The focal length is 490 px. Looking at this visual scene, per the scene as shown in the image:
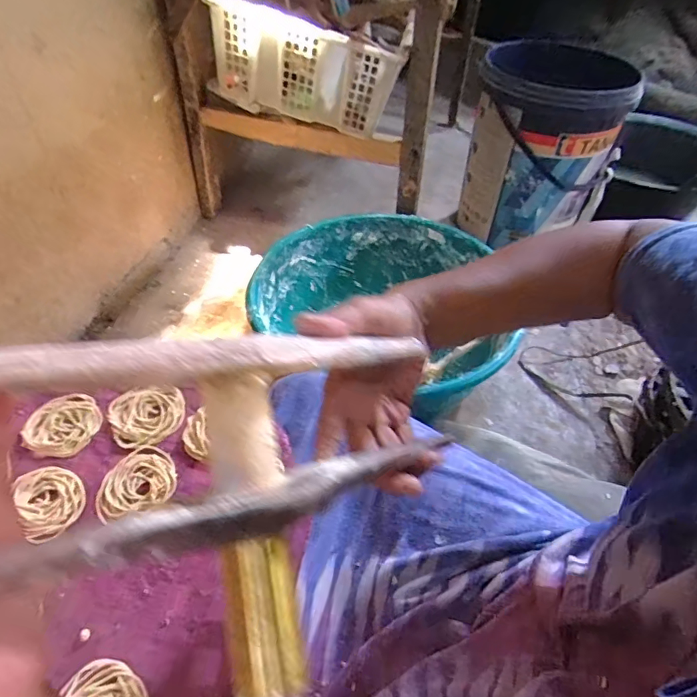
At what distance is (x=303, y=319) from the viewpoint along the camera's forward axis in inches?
10.69

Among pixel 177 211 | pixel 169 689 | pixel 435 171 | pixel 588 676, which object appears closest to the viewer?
pixel 588 676

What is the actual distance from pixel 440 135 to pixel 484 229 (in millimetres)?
648

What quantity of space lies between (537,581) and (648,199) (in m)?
1.045

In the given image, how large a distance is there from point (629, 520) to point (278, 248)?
668mm

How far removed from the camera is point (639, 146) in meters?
1.233

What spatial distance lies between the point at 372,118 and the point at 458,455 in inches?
26.27

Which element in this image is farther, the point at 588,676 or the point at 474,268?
the point at 474,268

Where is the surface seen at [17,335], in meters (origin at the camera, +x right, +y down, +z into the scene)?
(-0.484, -0.019, 0.710)

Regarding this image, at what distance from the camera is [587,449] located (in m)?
0.790

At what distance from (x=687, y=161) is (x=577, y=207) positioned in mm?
476

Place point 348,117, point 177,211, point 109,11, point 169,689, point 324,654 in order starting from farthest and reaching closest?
point 177,211, point 348,117, point 109,11, point 324,654, point 169,689

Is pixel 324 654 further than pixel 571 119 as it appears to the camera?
No

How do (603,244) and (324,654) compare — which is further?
(324,654)

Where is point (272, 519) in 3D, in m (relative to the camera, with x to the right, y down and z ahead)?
(-0.034, 0.076, 0.217)

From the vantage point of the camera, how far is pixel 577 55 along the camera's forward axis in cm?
101.1

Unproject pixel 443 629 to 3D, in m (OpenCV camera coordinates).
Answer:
(0.085, 0.251, 0.435)

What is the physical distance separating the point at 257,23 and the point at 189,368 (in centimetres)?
80.2

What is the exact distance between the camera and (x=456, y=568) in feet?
1.464

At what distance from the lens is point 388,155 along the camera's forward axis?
971 mm

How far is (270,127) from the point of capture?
96.8 centimetres

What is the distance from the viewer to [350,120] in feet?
3.039

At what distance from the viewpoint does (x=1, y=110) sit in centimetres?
64.0
